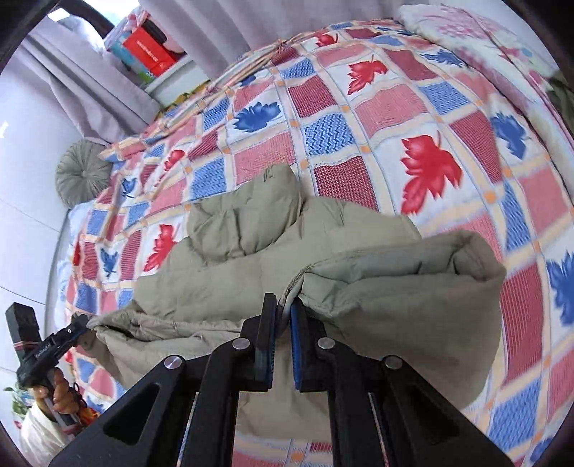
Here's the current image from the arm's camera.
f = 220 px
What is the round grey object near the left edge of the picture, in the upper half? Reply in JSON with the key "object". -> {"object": "round cushion"}
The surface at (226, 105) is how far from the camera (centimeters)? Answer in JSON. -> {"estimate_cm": 55.6}
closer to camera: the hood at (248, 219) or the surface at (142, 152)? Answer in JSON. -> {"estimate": "hood at (248, 219)"}
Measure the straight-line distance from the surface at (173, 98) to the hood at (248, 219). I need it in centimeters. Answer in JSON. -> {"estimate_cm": 105.5}
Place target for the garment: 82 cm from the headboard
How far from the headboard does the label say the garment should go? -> The label says the garment should go 82 cm from the headboard.
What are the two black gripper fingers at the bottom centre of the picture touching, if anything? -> They appear to be pinching the edge of the greenish-grey garment.
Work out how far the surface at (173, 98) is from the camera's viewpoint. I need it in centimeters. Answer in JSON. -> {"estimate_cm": 87.7}
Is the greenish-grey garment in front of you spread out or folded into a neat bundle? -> The garment is spread out on the bed.
